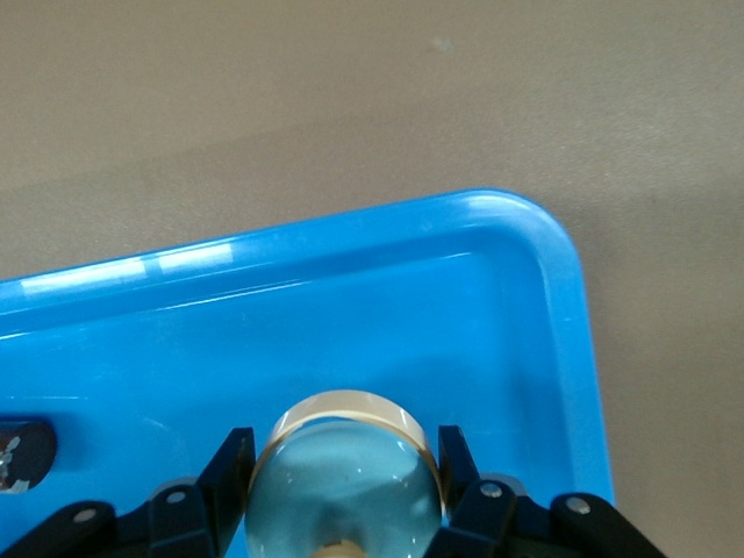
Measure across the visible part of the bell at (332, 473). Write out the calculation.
Physical size ≈ 5.5 cm
Endpoints: (252, 473), (438, 473)
Size in the image = 438 - 252 = 186 px
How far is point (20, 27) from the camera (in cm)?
19.9
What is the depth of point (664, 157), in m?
0.184
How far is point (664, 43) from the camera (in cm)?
18.0
